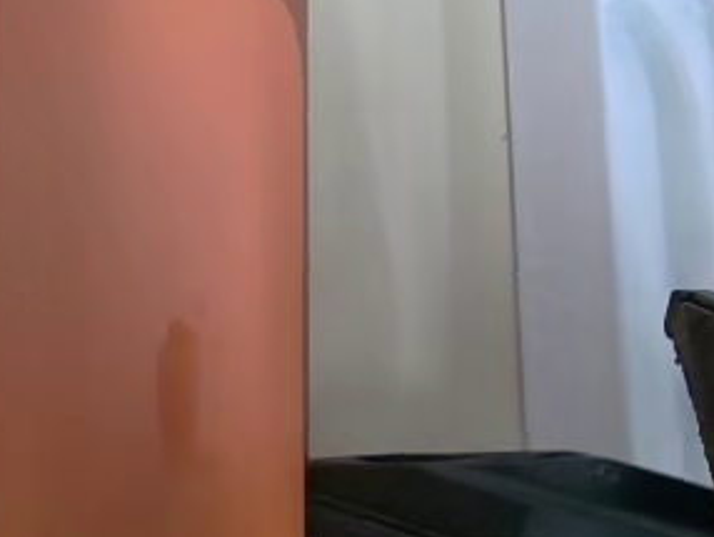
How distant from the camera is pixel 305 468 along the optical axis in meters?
0.13

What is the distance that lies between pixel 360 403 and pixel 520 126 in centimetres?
7.9

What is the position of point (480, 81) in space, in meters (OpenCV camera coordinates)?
(0.025, -0.038, 0.204)

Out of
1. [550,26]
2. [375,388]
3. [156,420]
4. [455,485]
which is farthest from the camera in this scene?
[550,26]

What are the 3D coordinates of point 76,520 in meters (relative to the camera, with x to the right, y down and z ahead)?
(-0.022, 0.020, 0.076)

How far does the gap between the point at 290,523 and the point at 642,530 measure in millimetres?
43

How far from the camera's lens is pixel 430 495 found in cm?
12.8

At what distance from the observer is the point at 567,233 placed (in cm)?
20.0

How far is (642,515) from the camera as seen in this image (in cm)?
12.7

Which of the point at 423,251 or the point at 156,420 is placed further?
the point at 423,251

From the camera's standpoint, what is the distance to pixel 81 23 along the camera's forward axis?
0.260 feet

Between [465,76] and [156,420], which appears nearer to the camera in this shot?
[156,420]

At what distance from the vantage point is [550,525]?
12.6 centimetres

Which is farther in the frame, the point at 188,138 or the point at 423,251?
the point at 423,251

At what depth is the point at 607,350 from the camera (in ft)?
0.63

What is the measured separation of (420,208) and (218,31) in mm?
76

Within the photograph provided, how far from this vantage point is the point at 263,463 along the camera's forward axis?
0.383 feet

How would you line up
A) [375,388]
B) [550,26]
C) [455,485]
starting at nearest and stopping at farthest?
[455,485]
[375,388]
[550,26]

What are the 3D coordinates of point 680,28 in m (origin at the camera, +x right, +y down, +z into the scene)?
(0.084, -0.063, 0.265)

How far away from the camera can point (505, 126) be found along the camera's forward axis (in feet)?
0.69

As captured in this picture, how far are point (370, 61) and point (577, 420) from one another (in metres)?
0.08

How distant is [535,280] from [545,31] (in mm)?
52

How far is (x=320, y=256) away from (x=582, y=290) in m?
0.06
